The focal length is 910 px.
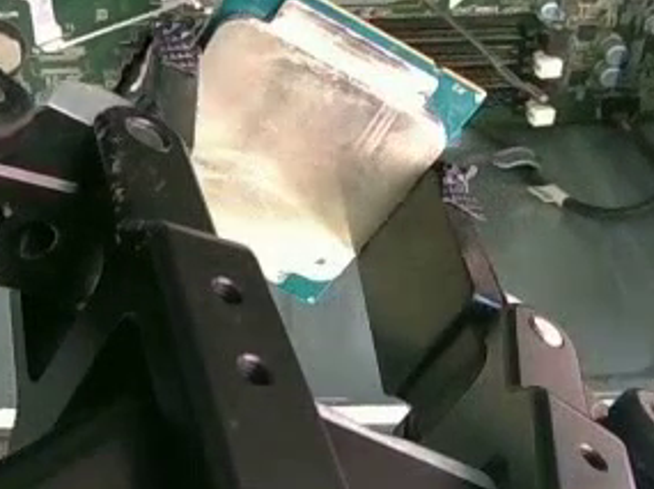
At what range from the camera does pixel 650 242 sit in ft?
1.019

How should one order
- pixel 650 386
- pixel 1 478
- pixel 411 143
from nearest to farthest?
pixel 1 478 → pixel 411 143 → pixel 650 386

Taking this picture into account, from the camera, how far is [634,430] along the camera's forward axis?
114 mm

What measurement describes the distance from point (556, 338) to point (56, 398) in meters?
0.065

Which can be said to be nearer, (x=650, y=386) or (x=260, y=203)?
(x=260, y=203)

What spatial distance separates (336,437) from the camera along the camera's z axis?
0.287 feet

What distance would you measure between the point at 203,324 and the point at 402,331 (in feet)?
0.205

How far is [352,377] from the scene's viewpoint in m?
0.257

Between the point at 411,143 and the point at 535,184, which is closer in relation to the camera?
the point at 411,143

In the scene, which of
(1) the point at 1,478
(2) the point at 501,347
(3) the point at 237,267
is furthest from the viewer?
(2) the point at 501,347

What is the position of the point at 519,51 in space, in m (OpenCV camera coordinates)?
(0.070, -0.071, 0.337)

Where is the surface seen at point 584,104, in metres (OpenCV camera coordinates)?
(0.098, -0.054, 0.358)

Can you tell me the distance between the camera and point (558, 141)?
35.8cm

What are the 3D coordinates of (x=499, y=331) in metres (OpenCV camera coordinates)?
(0.022, 0.011, 0.121)

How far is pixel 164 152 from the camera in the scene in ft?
0.366

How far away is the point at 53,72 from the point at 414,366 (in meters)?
0.246

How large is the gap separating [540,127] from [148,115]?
268mm

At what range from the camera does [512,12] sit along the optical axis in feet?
1.086

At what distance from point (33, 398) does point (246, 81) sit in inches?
2.36

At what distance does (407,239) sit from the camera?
0.148 m

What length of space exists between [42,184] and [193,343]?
0.036 m

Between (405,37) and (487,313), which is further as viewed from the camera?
(405,37)

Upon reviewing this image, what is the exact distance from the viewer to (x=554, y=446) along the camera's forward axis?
95 millimetres
